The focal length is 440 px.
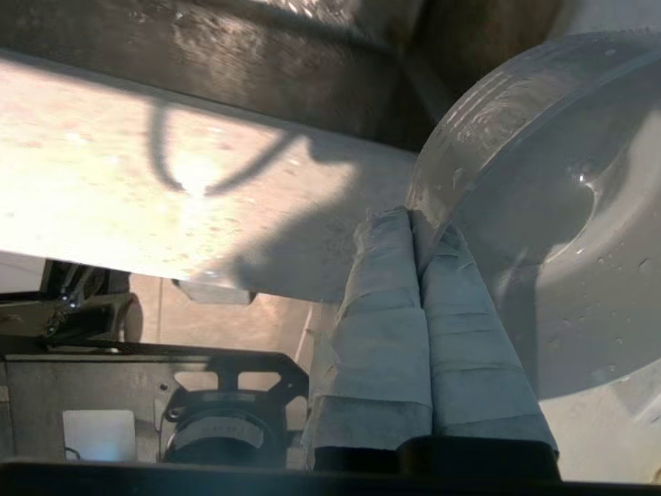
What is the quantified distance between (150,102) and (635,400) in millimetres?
357

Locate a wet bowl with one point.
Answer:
(614, 227)

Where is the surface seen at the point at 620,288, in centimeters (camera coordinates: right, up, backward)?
(11.5, -1.6, -16.6)

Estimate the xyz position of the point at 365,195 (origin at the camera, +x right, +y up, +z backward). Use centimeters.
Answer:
(2.0, 2.8, -24.3)

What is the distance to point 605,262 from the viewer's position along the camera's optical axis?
168 millimetres

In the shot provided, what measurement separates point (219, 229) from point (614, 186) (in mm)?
190

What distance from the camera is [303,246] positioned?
25.5 centimetres

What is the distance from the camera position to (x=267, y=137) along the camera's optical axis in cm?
22.4

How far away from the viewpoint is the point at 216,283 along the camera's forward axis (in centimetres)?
26.3

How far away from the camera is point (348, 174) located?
0.773ft

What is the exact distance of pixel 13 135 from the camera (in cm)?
21.4

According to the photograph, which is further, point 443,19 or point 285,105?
point 443,19

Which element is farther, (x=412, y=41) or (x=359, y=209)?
(x=412, y=41)

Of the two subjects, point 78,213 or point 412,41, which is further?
point 412,41

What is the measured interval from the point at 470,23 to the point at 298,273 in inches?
7.83

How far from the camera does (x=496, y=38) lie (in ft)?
0.807

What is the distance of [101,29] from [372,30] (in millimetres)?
216

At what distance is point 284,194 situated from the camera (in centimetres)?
23.9
